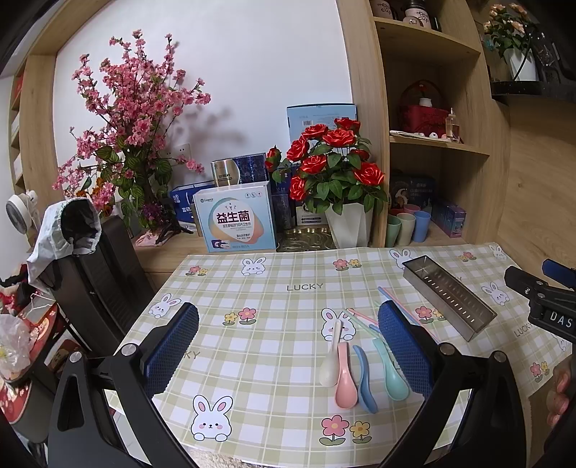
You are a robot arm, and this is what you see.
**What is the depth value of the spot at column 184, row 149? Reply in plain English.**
Around 94.2cm.

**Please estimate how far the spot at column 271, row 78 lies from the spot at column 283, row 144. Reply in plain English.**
31.1cm or so.

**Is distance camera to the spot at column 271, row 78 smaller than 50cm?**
No.

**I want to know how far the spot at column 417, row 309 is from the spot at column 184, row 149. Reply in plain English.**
~112.8cm

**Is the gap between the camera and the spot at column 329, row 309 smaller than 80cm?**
Yes.

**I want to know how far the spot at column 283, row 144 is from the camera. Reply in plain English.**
Approximately 90.0cm.

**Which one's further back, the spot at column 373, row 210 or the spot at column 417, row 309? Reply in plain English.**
That would be the spot at column 373, row 210.

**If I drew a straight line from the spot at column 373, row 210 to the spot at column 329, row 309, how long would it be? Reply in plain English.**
About 37.9cm, straight-line.

